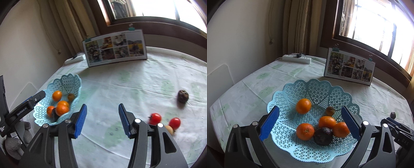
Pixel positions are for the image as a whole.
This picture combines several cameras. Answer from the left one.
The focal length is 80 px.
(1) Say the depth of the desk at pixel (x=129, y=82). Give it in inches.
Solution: About 9.5 in.
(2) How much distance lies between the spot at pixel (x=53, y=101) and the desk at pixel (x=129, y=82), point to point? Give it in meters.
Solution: About 0.295 m.
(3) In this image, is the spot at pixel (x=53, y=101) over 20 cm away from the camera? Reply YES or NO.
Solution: YES.
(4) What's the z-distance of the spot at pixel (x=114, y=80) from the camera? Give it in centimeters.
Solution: About 26.9 cm.
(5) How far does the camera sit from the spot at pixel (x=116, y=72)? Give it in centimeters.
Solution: About 29.9 cm.
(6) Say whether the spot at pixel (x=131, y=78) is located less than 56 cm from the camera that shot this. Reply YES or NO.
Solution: YES.
